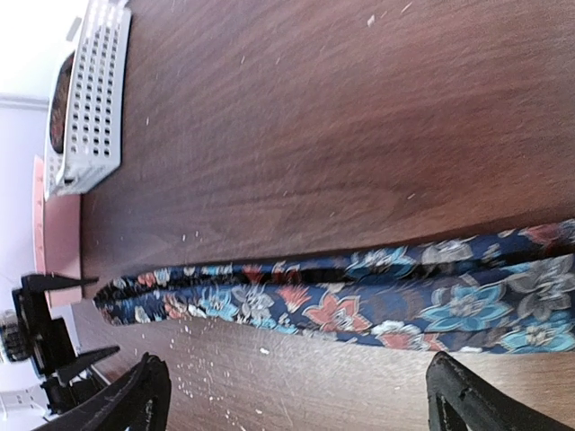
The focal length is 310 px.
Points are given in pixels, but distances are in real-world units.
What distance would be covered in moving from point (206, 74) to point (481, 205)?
0.24 meters

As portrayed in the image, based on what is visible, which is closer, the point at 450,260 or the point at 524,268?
the point at 524,268

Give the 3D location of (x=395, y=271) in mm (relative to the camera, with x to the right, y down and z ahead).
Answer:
(52, 29, 146)

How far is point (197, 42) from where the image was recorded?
25.4 cm

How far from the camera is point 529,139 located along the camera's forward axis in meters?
0.11

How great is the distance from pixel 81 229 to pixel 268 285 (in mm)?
509

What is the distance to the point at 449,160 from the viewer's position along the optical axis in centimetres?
13.2

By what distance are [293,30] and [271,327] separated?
201 mm

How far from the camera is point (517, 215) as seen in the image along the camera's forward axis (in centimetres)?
11.3

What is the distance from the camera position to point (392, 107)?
5.87 inches

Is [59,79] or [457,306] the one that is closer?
[457,306]

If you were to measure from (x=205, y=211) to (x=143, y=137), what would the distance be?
151 mm

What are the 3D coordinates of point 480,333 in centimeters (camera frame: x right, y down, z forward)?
(8.8, 5.6, 11.7)

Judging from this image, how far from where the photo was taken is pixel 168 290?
0.26 m

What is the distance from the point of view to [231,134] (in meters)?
0.22

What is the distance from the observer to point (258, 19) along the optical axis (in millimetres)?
206

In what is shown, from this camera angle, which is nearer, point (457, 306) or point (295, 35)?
point (457, 306)

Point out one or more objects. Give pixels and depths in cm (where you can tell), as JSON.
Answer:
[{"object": "basket", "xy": [85, 99], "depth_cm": 31.2}, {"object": "tie", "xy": [359, 301]}]
